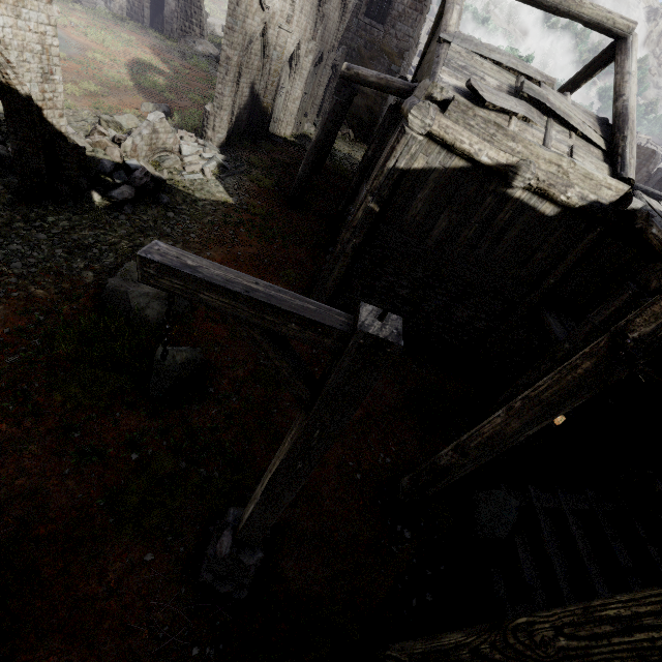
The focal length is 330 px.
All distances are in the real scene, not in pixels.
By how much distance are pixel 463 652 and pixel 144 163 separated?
12.7 m

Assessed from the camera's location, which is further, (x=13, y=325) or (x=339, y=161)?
(x=339, y=161)

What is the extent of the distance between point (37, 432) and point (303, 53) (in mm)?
20960

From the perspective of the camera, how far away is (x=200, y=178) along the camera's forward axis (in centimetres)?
1162

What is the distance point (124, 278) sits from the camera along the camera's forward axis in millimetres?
7230

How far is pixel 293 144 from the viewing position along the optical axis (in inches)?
748

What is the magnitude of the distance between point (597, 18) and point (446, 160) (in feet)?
20.8

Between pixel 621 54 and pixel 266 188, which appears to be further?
pixel 266 188

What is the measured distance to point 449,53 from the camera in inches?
289

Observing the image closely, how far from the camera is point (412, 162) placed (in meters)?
7.49

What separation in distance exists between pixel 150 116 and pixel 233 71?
4490 millimetres

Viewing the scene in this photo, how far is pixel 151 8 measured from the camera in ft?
96.2

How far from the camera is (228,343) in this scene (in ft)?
24.2

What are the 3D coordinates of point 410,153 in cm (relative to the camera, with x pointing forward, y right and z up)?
(716, 171, 384)

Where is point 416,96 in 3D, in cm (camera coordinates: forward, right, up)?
(782, 202, 554)

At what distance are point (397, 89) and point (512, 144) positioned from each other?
5.32 metres

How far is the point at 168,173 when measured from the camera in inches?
434

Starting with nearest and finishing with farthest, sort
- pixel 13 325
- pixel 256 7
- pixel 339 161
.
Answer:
pixel 13 325, pixel 256 7, pixel 339 161

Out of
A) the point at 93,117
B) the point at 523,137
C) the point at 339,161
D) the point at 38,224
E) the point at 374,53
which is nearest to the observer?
the point at 523,137

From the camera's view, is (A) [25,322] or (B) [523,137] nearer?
(A) [25,322]

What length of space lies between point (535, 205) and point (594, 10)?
19.4ft

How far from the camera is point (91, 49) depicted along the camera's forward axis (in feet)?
60.4

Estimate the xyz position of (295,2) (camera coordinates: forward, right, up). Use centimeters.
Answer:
(1423, -153, 1412)
